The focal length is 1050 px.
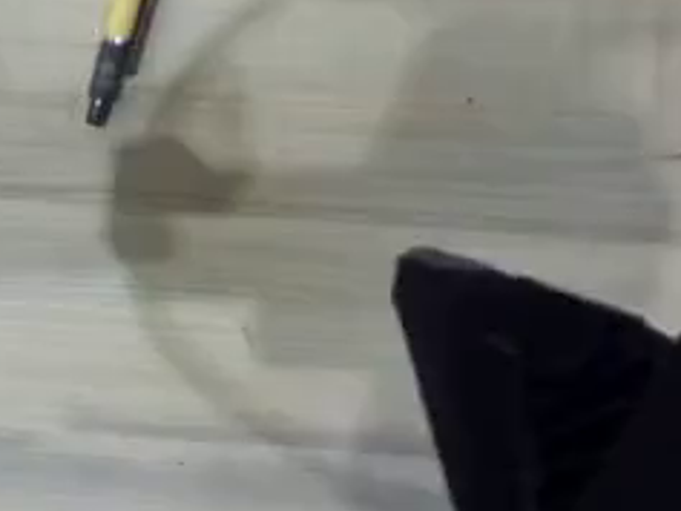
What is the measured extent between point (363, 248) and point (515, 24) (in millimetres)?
96

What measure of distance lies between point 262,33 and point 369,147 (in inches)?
2.24

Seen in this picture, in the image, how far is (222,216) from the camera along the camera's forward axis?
0.391m

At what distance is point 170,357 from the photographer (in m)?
0.399

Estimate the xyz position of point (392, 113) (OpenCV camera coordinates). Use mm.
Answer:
(18, -52, 387)

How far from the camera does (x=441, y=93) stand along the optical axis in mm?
387

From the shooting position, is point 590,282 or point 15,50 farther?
point 590,282

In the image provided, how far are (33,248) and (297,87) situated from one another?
0.383 feet

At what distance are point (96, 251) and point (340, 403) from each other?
10.9 cm

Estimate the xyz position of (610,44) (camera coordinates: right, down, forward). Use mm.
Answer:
(92, -74, 387)

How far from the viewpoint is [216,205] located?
39.0 centimetres

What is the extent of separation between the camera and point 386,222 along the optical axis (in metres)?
0.395

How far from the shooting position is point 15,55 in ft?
1.229

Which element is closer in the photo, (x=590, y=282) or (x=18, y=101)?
(x=18, y=101)

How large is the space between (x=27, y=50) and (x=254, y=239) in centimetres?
11.0

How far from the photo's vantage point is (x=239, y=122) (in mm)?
384

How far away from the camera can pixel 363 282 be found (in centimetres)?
39.8

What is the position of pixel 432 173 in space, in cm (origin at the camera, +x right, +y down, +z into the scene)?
(3.2, -3.0, 39.2)

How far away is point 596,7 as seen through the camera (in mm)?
385

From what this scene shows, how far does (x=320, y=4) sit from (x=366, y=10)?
0.016 metres
